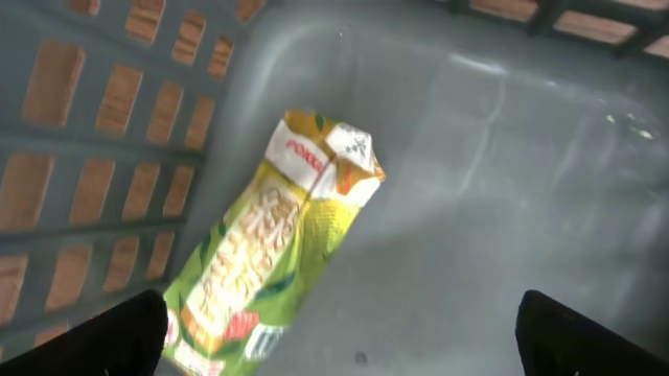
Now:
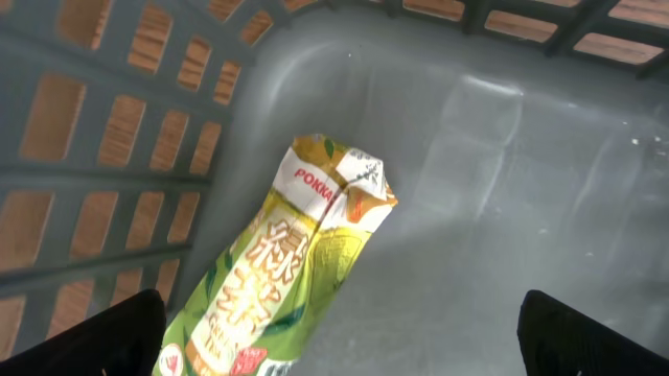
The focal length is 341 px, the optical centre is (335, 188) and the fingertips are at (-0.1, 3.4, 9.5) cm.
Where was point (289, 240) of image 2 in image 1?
[281, 208]
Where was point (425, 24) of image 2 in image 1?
[414, 4]
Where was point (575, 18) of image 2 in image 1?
out of view
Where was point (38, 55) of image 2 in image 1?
[38, 20]
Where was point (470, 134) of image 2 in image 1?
[456, 112]
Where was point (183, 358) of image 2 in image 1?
[178, 322]
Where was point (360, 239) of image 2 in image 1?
[349, 212]
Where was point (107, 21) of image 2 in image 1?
out of view
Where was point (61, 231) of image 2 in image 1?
[60, 196]
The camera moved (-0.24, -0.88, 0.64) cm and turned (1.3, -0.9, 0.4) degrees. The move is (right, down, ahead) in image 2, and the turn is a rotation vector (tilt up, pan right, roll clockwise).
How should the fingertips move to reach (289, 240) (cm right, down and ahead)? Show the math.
In image 1: (281, 208)
Lens distortion: small
Without the rotation = (281, 208) rotated by (-1.3, 0.9, -0.4) degrees = (287, 216)
Disparity in y = 216 - 240 = -24 px
Pixels from centre = 216 - 188 = 28 px
Depth = (focal length · move down - pixels from centre · move ahead) / disparity = (341 · (-0.88) - 28 · 0.64) / (-24) = (-300.08 - 17.92) / (-24) = -318 / (-24) = 13.2 cm
Right of the camera = (x - centre x) · depth / focal length = (289 - 335) · 13.2 / 341 = -1.8 cm
Down from the camera = (y - centre y) · depth / focal length = (240 - 188) · 13.2 / 341 = 2.0 cm
Offset = (right, down, depth) - fingertips = (-1.8, 2.0, 13.2) - (-0.1, 3.4, 9.5) = (-1.7, -1.4, 3.7) cm
Would the fingertips close on that exact spot? no
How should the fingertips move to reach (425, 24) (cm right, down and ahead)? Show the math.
In image 1: (414, 4)
Lens distortion: small, but the point shifts too little to triangulate reliably
Estimated depth ≈ 15.5 cm
Right of the camera = (x - centre x) · depth / focal length = (425 - 335) · 15.5 / 341 = 4.1 cm
Down from the camera = (y - centre y) · depth / focal length = (24 - 188) · 15.5 / 341 = -7.5 cm
Offset = (right, down, depth) - fingertips = (4.1, -7.5, 15.5) - (-0.1, 3.4, 9.5) = (4.2, -10.9, 6.0) cm
Would the fingertips close on that exact spot? no
